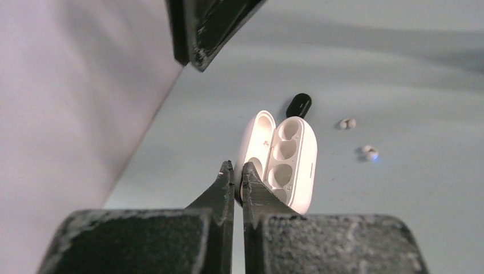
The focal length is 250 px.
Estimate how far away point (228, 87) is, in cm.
60.7
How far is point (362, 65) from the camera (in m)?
0.51
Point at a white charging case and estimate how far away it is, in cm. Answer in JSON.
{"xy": [279, 148], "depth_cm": 15.8}
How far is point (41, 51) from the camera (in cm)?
41.5
